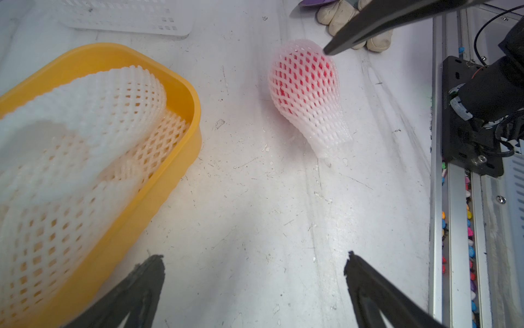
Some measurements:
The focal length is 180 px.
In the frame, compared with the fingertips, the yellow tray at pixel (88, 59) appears higher.
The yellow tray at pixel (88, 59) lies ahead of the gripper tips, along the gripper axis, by 161 mm.
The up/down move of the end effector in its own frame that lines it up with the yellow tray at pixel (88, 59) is 90 mm up.
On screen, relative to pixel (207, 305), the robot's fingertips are higher.
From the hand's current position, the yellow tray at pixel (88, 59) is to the left.
